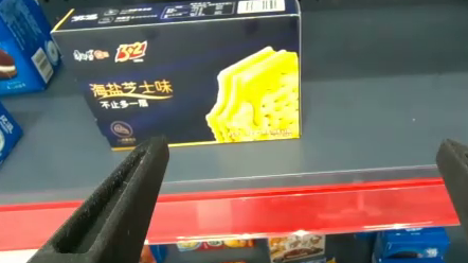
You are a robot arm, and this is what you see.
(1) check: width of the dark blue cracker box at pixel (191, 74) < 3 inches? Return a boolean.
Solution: False
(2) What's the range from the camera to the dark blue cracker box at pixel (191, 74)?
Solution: 24.5 centimetres
